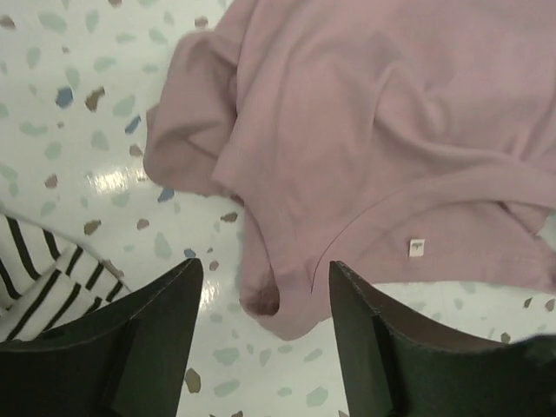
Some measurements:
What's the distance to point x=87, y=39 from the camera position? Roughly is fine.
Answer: 25 cm
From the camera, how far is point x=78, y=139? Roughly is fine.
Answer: 25 cm
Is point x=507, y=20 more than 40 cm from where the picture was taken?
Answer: no
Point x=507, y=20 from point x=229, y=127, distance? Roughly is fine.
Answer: 22 cm
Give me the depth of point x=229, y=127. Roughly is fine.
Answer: 25 cm
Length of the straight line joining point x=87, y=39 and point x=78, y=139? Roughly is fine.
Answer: 7 cm
